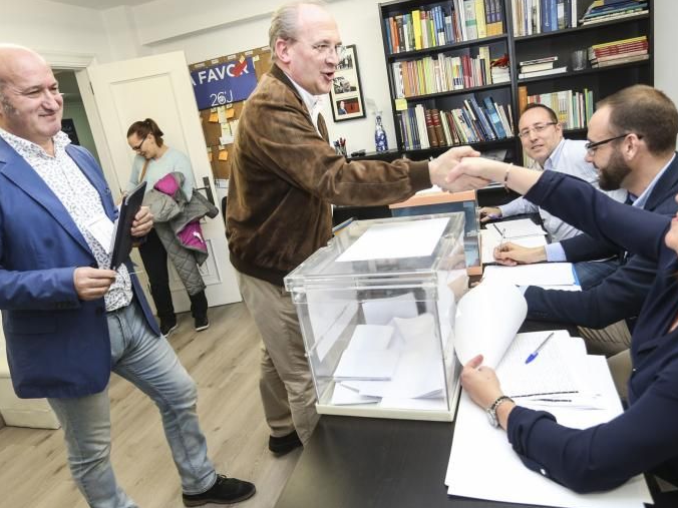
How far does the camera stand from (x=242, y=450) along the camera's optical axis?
2263mm

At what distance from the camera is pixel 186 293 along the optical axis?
429cm

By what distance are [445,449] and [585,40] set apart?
11.8ft

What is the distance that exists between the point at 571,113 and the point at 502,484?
133 inches

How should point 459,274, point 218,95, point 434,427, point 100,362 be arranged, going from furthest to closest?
point 218,95
point 100,362
point 459,274
point 434,427

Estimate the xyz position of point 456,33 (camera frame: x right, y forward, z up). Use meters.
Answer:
(0.85, 3.51, 1.57)

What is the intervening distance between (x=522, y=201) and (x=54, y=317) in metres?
2.19

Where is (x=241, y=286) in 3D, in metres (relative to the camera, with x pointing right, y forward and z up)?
(-0.35, 1.83, -0.12)

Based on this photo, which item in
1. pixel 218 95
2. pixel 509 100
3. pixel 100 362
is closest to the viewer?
pixel 100 362

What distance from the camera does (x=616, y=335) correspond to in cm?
169

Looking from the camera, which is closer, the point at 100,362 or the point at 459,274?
the point at 459,274

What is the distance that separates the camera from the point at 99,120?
13.6 ft

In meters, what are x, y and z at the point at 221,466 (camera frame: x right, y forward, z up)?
(-0.51, 2.19, -0.93)

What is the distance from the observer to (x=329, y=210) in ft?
5.74

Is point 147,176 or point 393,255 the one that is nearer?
point 393,255

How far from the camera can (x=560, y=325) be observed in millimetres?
1242

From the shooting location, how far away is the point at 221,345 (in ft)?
11.4

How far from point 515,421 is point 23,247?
4.36 ft

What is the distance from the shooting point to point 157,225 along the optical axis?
3.87 m

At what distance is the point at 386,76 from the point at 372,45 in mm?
265

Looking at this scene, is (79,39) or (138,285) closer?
(138,285)

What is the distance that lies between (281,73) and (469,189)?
675 mm

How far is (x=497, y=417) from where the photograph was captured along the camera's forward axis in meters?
0.87
